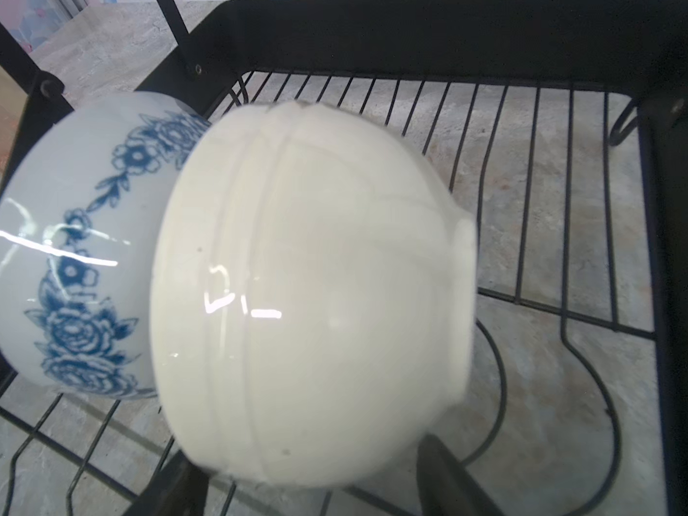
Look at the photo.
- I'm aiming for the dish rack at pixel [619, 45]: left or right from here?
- right
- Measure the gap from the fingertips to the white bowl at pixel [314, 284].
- about 5.6 cm
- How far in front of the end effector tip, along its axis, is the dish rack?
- about 14.9 cm
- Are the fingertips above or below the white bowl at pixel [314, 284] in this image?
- below
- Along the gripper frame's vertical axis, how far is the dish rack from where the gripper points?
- up by 10.8 cm
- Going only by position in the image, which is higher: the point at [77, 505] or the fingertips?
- the fingertips
